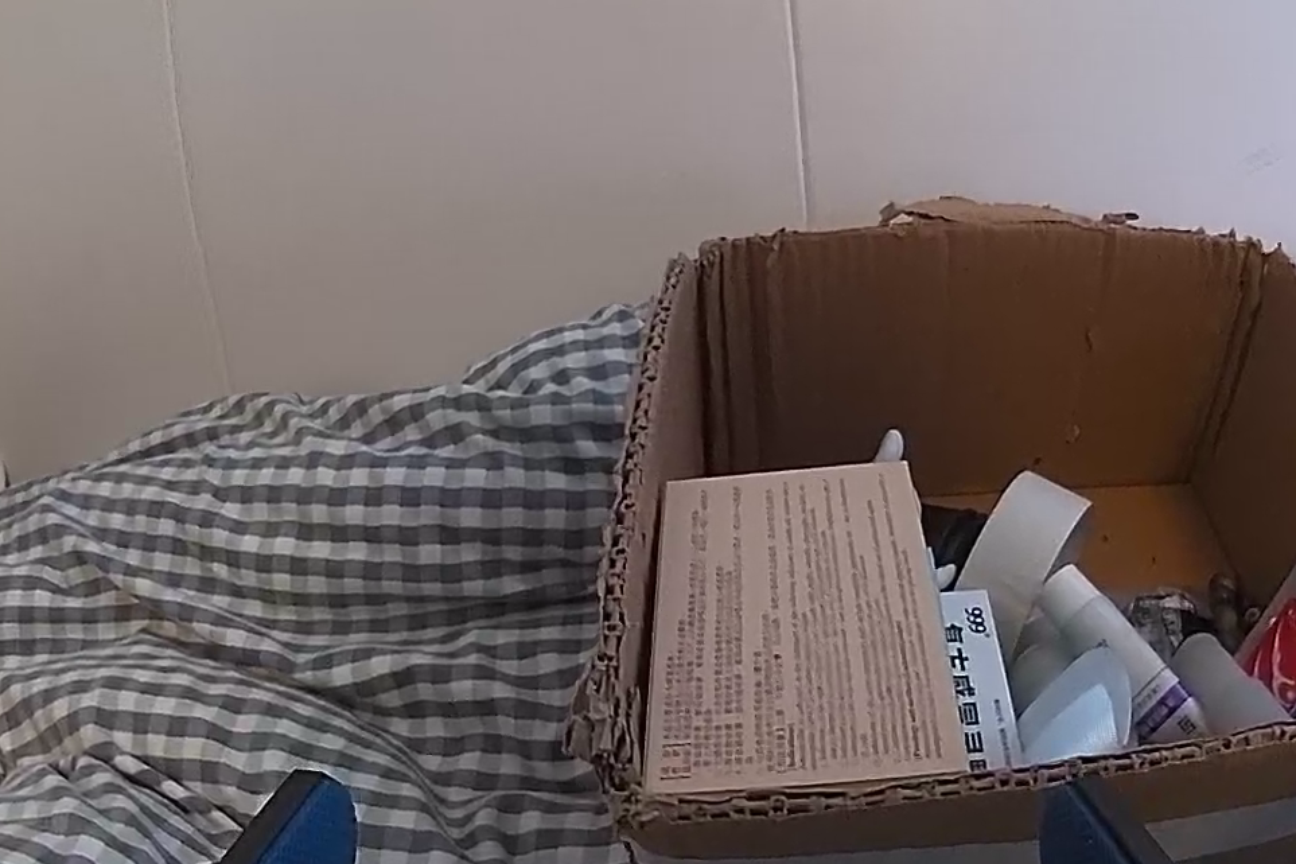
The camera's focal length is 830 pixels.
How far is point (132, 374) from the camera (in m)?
0.497
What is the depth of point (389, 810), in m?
0.282
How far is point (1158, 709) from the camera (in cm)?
23.4
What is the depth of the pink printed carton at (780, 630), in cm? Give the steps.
Real span ≈ 7.1 cm
Opposite edges: (653, 641), (939, 617)
Apparent span = √((939 − 653)² + (641 − 617)²) = 287 px
Depth = focal length × real span / apparent span = 830 × 7.1 / 287 = 20.5 cm
